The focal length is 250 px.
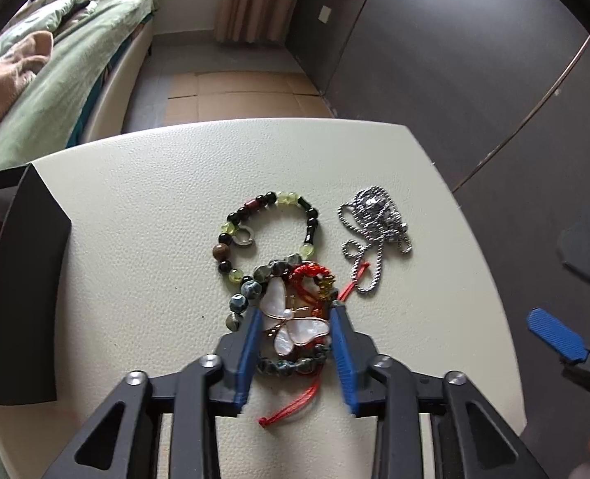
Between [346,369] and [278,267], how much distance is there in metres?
0.066

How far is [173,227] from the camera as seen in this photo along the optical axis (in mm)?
138

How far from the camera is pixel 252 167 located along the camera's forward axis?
172mm

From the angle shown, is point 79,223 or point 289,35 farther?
point 289,35

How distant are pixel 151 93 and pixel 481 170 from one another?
1.189m

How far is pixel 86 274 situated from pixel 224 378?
108 millimetres

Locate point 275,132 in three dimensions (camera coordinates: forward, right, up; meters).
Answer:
(0.194, -0.016, 0.087)

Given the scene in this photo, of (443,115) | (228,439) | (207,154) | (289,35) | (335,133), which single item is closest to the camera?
(228,439)

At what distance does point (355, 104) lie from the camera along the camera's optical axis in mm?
836

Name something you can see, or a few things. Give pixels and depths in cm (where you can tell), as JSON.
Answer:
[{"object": "cream table", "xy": [148, 217], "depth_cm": 13.6}, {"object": "silver chain necklace", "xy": [374, 229]}, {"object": "black-and-green bead bracelet", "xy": [267, 234]}, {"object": "dark wall", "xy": [456, 64], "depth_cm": 41.7}, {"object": "open black jewelry box", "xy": [24, 290]}, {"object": "white butterfly pendant", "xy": [292, 324], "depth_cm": 12.2}]

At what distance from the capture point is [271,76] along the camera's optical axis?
1.038 m

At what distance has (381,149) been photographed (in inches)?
8.56

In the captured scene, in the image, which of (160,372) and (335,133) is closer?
(160,372)

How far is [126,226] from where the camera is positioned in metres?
0.130

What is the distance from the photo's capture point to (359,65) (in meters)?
0.755

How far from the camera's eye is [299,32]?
3.542 feet

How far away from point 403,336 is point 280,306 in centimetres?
8.2

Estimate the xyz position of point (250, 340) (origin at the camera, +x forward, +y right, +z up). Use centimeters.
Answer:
(9.2, -1.7, -3.9)
